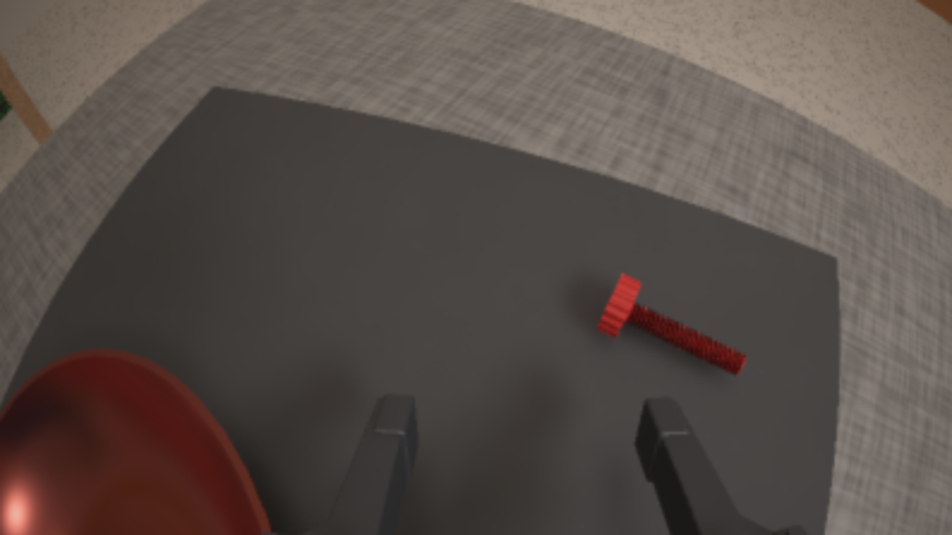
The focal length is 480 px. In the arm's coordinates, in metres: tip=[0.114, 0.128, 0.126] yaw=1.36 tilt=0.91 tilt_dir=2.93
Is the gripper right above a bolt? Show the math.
Bolt: at (665, 329)
Going straight down, the gripper lands at: (521, 447)
Error right in the image ≈ 0.054 m
Error up in the image ≈ 0.040 m
Image right, in the arm's axes = (cos(yaw), sin(yaw)) = (cos(1.36), sin(1.36)) = (0.209, 0.978)
Image up, in the arm's axes = (-sin(yaw), cos(yaw)) = (-0.978, 0.209)
Move = error right × image right + error up × image up = 0.054 × (0.209, 0.978) + 0.040 × (-0.978, 0.209) = (-0.028, 0.061) m
New position = tip + move = (0.114, 0.128) + (-0.028, 0.061) = (0.086, 0.189) m
Distance to move = √((-0.028)² + 0.061²) = 0.067 m
Lined up (within 0.02 m)? 0.067 ≥ 0.02, so no
